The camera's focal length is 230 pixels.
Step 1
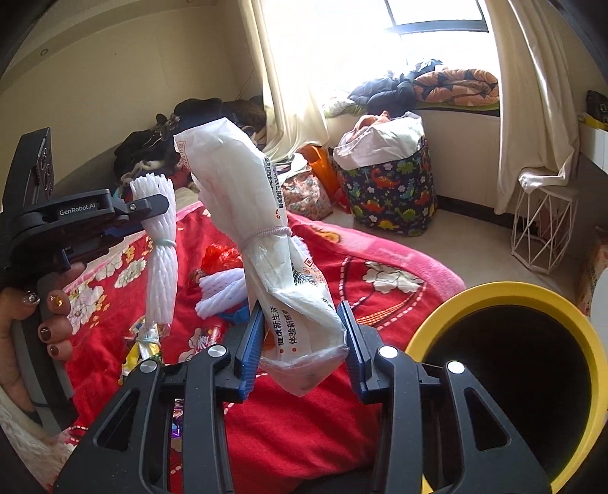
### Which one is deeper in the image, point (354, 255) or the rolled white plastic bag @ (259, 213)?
point (354, 255)

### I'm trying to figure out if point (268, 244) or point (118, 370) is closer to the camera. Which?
point (268, 244)

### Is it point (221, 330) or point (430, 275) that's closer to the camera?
point (221, 330)

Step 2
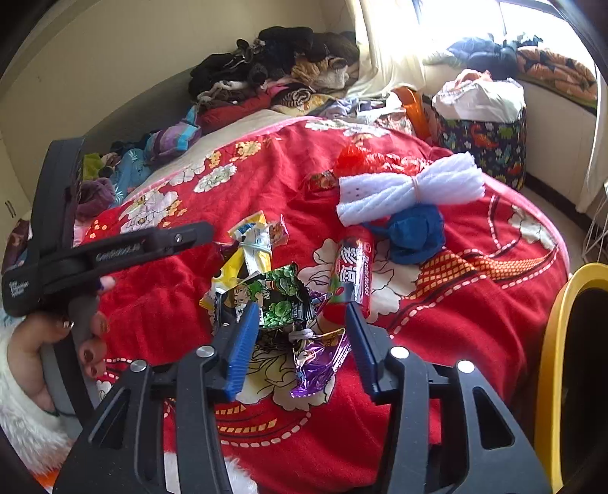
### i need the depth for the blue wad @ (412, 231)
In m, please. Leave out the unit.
0.190

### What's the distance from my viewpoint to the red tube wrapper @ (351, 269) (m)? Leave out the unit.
0.173

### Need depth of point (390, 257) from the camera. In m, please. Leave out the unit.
0.206

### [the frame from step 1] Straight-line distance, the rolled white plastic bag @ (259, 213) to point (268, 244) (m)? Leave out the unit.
0.018

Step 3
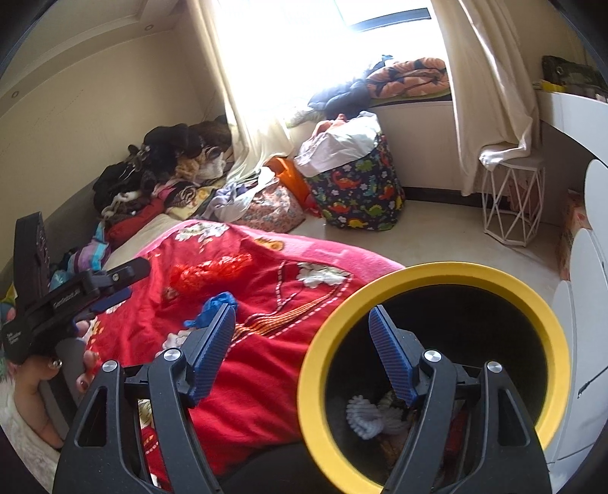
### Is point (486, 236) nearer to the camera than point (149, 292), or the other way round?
point (149, 292)

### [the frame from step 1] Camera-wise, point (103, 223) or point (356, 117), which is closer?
point (103, 223)

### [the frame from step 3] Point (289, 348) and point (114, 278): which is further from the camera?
point (289, 348)

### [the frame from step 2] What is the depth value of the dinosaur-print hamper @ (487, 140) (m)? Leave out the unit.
0.696

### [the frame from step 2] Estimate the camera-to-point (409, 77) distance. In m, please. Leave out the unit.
1.163

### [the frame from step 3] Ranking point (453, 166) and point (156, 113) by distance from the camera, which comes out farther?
point (156, 113)

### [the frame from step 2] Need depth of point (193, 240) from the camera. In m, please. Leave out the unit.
0.146

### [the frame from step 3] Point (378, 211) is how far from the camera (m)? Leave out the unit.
1.190

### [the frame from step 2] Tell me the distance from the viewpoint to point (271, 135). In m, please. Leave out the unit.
0.587

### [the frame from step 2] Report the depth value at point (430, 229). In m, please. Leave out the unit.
0.189

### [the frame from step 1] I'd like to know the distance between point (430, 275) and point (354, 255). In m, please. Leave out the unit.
0.114

